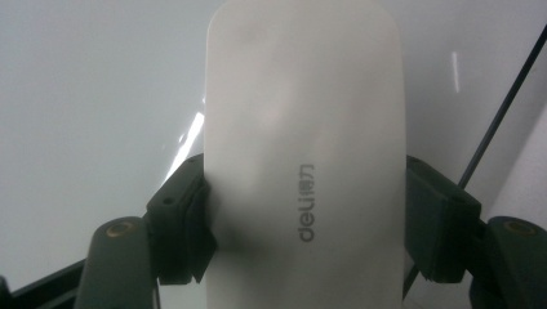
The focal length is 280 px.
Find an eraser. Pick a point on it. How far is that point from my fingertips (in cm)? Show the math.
Where the fingertips would meet: at (297, 173), depth ~ 11.4 cm
Eraser: at (303, 155), depth ~ 8.1 cm
Forward = object depth - fingertip depth = 8.1 - 11.4 = -3.3 cm
Right of the fingertips ~ -0.1 cm
Down from the fingertips ~ -0.7 cm
Distance = sqrt(forward**2 + right**2 + down**2) = sqrt((-3.3)**2 + (-0.1)**2 + (-0.7)**2) = 3.4 cm
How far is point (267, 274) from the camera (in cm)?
8.1
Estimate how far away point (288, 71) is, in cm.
8.2
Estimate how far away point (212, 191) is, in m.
0.083
